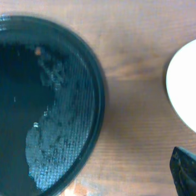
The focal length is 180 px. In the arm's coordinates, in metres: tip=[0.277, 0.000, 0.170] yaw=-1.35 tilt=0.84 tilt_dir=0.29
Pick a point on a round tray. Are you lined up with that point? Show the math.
Round tray: pixel (98, 109)
Spot straight below the gripper: (90, 169)
Error right in the image ≈ 0.015 m
Error up in the image ≈ 0.090 m
Image right, in the arm's axes = (cos(yaw), sin(yaw)) = (cos(-1.35), sin(-1.35)) = (0.219, -0.976)
Image up, in the arm's axes = (-sin(yaw), cos(yaw)) = (0.976, 0.219)
Move = error right × image right + error up × image up = 0.015 × (0.219, -0.976) + 0.090 × (0.976, 0.219) = (0.091, 0.005) m
Target = tip + move = (0.277, 0.000) + (0.091, 0.005) = (0.368, 0.005) m
Distance to move = √(0.091² + 0.005²) = 0.091 m
Lined up (within 0.02 m)? 0.091 ≥ 0.02, so no
